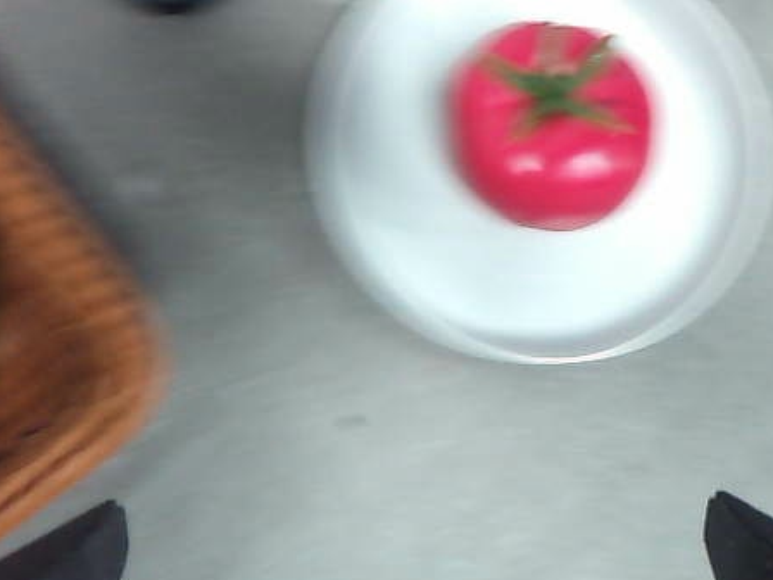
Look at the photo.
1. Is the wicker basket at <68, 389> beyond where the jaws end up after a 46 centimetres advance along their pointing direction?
no
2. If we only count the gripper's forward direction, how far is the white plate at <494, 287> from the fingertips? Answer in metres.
0.224
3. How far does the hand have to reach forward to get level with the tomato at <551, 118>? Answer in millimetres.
209
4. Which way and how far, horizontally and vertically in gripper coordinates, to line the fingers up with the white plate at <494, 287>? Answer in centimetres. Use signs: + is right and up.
3.1, -3.1
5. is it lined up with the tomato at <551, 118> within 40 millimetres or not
no
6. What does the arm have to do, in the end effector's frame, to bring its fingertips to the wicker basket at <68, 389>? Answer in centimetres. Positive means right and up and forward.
-14.8, -6.7, 19.5
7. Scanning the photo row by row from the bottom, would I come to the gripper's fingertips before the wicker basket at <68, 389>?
yes
